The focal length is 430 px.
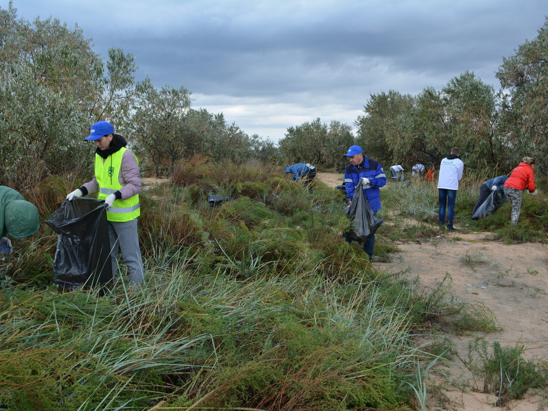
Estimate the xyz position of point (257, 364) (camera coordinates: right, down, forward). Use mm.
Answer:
(-91, 887, 2370)

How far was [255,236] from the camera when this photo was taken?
16.3 ft

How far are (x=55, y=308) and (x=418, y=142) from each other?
723 inches

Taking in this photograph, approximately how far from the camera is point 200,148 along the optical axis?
16544 millimetres

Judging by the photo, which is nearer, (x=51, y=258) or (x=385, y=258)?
(x=51, y=258)

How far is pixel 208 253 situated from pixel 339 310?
1548mm

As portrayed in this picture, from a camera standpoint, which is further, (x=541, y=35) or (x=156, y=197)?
(x=541, y=35)

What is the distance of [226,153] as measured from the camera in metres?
17.9

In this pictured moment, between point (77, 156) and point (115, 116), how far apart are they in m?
3.09

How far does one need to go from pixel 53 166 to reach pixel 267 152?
14.3 m

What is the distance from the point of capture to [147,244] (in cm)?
469

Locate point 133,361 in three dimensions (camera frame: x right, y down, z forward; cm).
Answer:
(-78, 87, 238)

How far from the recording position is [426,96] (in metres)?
17.4

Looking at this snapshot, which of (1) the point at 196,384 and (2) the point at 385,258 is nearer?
(1) the point at 196,384

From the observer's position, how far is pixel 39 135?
18.9ft

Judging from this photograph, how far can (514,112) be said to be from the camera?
12515mm

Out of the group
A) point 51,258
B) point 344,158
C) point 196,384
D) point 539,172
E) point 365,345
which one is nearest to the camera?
point 196,384

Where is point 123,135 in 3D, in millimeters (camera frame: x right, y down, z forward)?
(-3315, -1533, 9390)

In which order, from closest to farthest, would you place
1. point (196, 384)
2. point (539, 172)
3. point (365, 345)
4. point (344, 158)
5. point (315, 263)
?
point (196, 384) → point (365, 345) → point (315, 263) → point (539, 172) → point (344, 158)

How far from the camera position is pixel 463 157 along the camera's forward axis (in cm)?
1460

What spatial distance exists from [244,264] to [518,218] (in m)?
6.85

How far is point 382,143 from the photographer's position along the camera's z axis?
80.3ft

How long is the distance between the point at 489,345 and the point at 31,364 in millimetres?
3421
